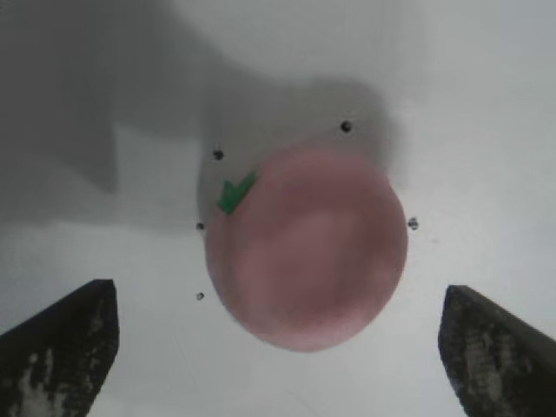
- Please report the distance between the lens and the peach at <308, 247>.
- around 14.1 cm
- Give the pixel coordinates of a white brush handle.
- no white brush handle in view
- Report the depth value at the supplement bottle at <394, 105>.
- supplement bottle not visible
- Tell me: the surface at <349, 144> or the surface at <229, 258>, which is nearer the camera?
- the surface at <229, 258>
- the depth at the surface at <341, 150>?
- around 17.1 cm
